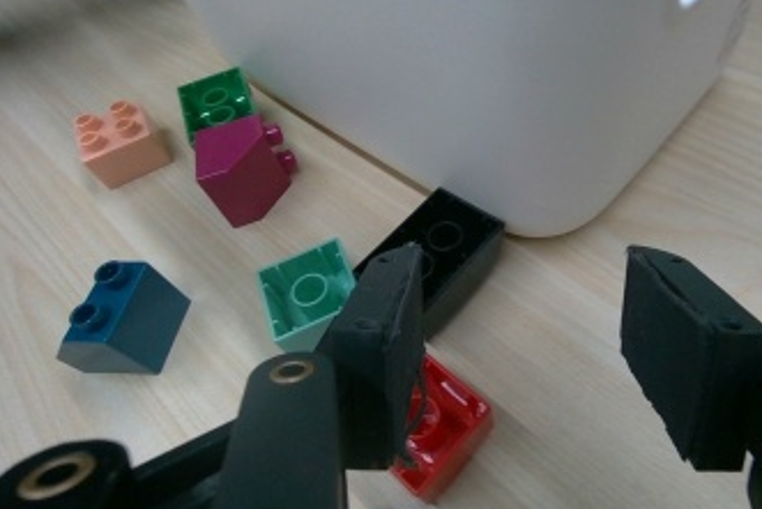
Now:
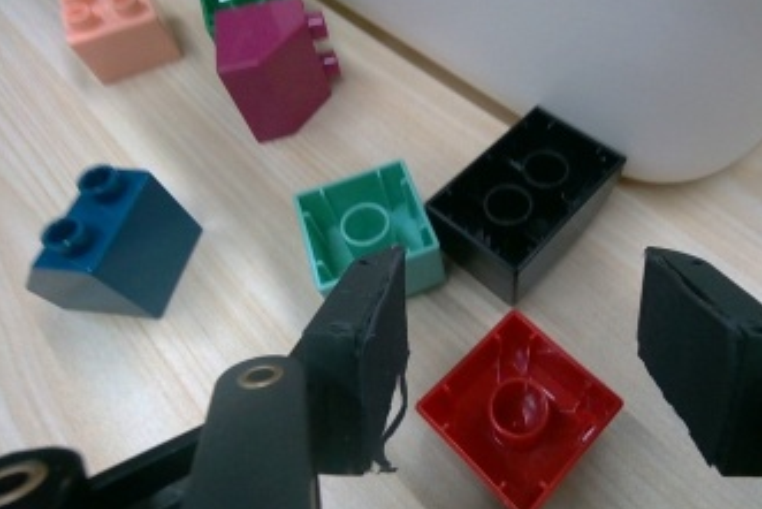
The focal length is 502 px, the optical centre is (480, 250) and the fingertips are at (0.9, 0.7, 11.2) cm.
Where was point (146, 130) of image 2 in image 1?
[144, 223]
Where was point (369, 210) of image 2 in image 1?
[313, 279]
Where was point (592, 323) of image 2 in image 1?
[490, 351]
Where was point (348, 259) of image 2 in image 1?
[300, 316]
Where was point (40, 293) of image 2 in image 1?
[66, 361]
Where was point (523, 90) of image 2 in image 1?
[433, 175]
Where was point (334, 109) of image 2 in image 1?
[293, 195]
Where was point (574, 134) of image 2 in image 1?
[466, 207]
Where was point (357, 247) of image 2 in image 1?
[306, 307]
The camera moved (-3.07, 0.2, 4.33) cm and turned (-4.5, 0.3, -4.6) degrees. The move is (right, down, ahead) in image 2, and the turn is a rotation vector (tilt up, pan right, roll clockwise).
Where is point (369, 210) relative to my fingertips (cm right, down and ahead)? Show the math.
Match in image 1: (313, 279)
Lens distortion: small
Without the rotation = (313, 279) rotated by (4.5, -0.3, 4.6) degrees = (310, 226)
Shift in x = 310 - 369 = -59 px
Pixels from centre = 310 - 480 = -170 px
Depth = (focal length · move right - pixels from centre · move ahead) / shift = (502 · (-3.07) - (-170) · 4.33) / (-59) = (-1541.14 - (-736.1)) / (-59) = -805.04 / (-59) = 13.6 cm
Right of the camera = (x - centre x) · depth / focal length = (369 - 480) · 13.6 / 502 = -3.0 cm
Down from the camera = (y - centre y) · depth / focal length = (210 - 250) · 13.6 / 502 = -1.1 cm
Offset = (right, down, depth) - fingertips = (-3.0, -1.1, 13.6) - (0.9, 0.7, 11.2) = (-3.9, -1.8, 2.4) cm
Would closing now pinch that exact spot? no
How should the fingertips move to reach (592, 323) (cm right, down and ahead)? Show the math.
Match in image 1: (490, 351)
Lens distortion: small
Without the rotation = (490, 351) rotated by (4.5, -0.3, 4.6) degrees = (481, 311)
Shift in x = 481 - 592 = -111 px
Pixels from centre = 481 - 480 = 1 px
Depth = (focal length · move right - pixels from centre · move ahead) / shift = (502 · (-3.07) - 1 · 4.33) / (-111) = (-1541.14 - 4.33) / (-111) = -1545.47 / (-111) = 13.9 cm
Right of the camera = (x - centre x) · depth / focal length = (592 - 480) · 13.9 / 502 = 3.1 cm
Down from the camera = (y - centre y) · depth / focal length = (323 - 250) · 13.9 / 502 = 2.0 cm
Offset = (right, down, depth) - fingertips = (3.1, 2.0, 13.9) - (0.9, 0.7, 11.2) = (2.2, 1.3, 2.7) cm
Would closing now pinch that exact spot? no
